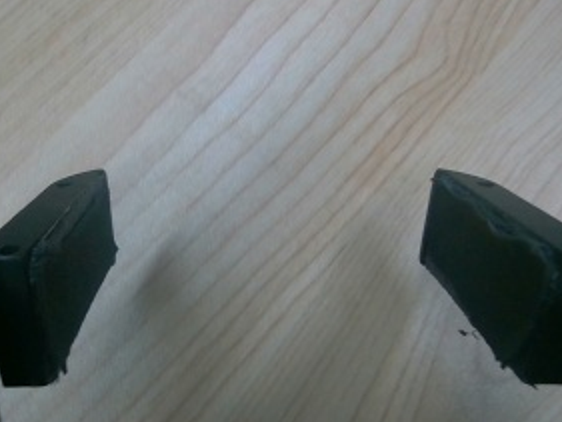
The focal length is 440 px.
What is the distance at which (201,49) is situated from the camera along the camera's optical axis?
13.3cm

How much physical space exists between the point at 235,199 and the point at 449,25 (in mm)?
86

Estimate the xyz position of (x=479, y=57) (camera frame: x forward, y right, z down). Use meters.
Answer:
(0.135, 0.059, -0.046)

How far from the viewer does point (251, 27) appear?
0.136 m

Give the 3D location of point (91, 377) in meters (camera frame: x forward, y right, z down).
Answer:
(0.103, -0.047, 0.041)

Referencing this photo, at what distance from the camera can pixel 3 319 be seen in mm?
65

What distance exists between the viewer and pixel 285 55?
0.133m

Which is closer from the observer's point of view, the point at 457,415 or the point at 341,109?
the point at 457,415

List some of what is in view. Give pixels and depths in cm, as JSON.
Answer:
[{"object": "table", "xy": [265, 83], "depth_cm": 13.0}]

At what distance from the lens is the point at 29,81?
12.7 cm

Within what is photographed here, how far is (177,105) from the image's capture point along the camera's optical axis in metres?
0.127

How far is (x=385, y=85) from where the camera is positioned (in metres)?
0.131

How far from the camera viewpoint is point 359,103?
0.129 meters

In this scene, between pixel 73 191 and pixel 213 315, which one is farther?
pixel 213 315

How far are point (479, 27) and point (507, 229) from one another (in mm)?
87

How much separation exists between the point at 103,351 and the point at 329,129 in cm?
8.5

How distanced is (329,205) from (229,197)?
0.027m
